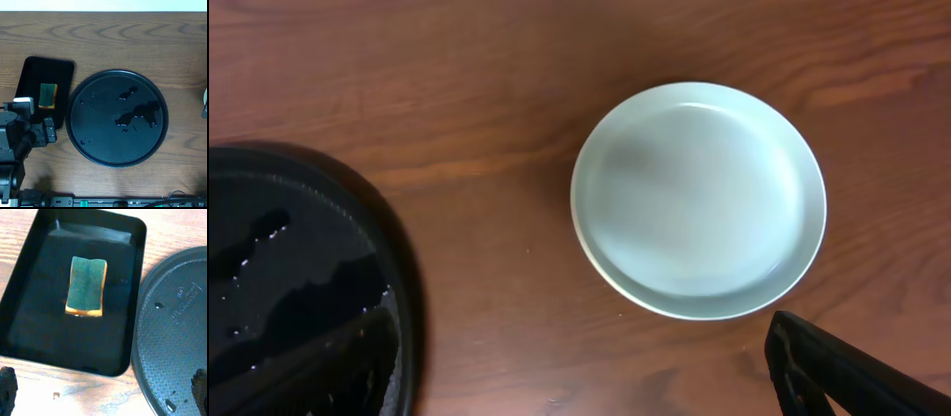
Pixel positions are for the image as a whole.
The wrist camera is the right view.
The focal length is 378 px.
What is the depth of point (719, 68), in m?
0.344
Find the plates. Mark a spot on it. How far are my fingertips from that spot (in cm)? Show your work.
Where the fingertips would meet: at (575, 344), depth ≈ 9.5 cm
Plates: at (699, 197), depth ≈ 30.7 cm
Ahead = object depth − fingertip depth = 30.7 − 9.5 = 21.2 cm
Right of the fingertips ≈ 10.0 cm
Down from the fingertips ≈ -4.2 cm
Total distance = √(ahead² + right² + down²) = √(21.2² + 10.0² + (-4.2)²) = 23.8 cm
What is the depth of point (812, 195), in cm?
29.4
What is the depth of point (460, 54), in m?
0.356
